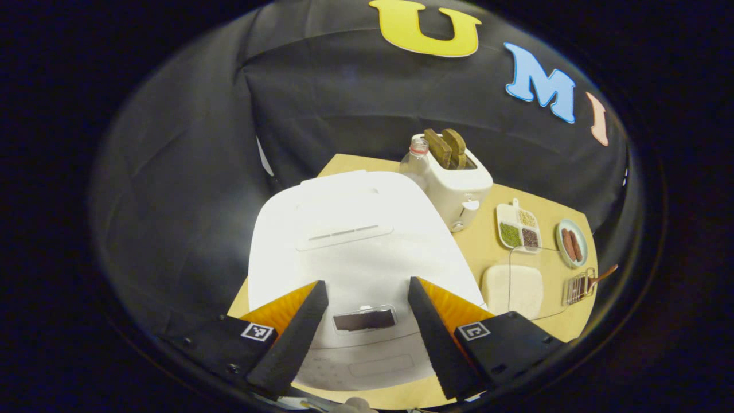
If I'm looking through this camera, how far away is the white toaster at pixel (x=459, y=180)? I need it in metres. Answer in JSON.
=> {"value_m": 0.292}
Tell me how far into the scene the small bottle at pixel (x=414, y=163) sits, measured from the camera. I need it in metres. Answer in JSON.
=> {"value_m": 0.311}
What's the depth to the white rice cooker at pixel (x=350, y=241)? I need it in metres. Answer in JSON.
=> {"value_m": 0.206}
Which of the point at (x=314, y=141) and the point at (x=376, y=250) is at the greater distance from the camera? Answer in JSON.
=> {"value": "point at (x=314, y=141)"}
depth from camera for the point at (x=398, y=271)
I need it in metres. Answer in JSON.
=> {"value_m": 0.172}
Is the point at (x=443, y=332) nearer the camera than the point at (x=433, y=314) is? Answer in JSON.
=> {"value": true}
